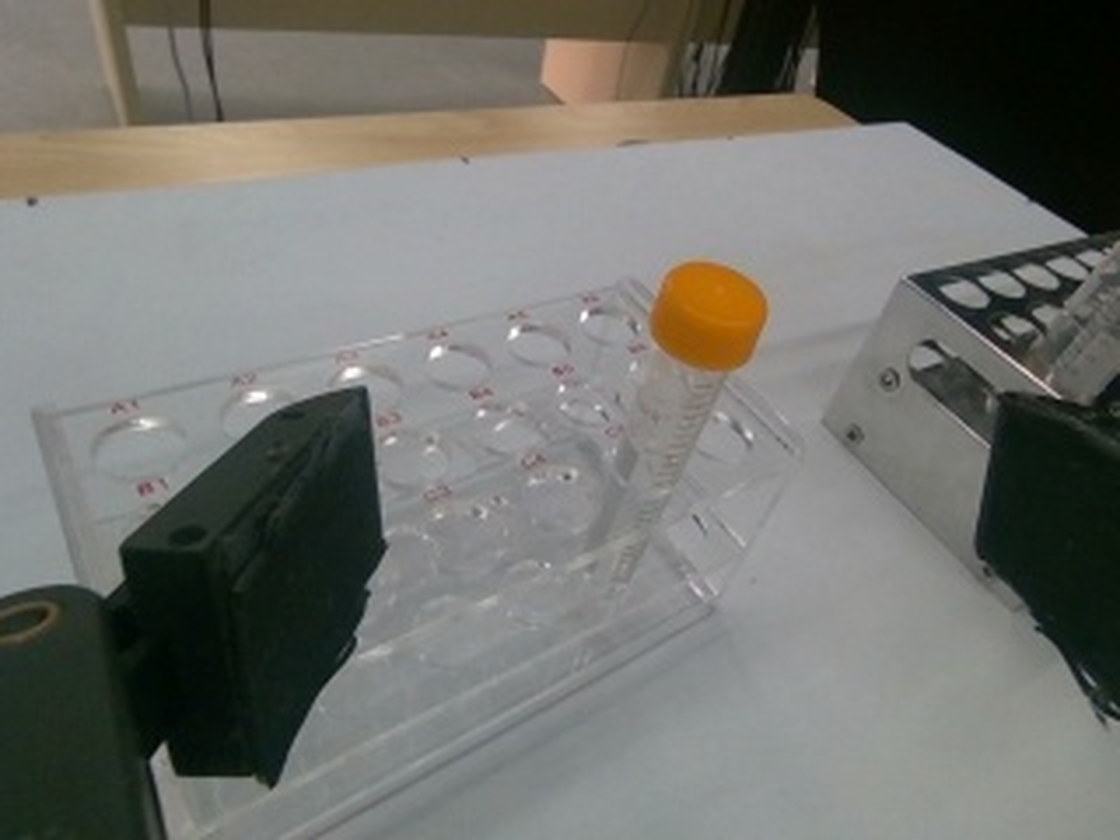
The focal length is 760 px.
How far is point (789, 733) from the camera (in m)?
0.216
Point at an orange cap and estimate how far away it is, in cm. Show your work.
Pixel: (708, 320)
Edge pixels: (658, 295), (758, 338)
Apparent size = sqrt((758 - 658)^2 + (338 - 295)^2) = 109 px
True size ≈ 2.0 cm
Distance = focal length * true size / apparent size = 760 * 2.0 / 109 = 13.9 cm
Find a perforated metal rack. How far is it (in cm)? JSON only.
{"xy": [953, 344], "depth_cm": 25.9}
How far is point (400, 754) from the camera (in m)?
0.189
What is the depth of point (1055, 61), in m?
1.055
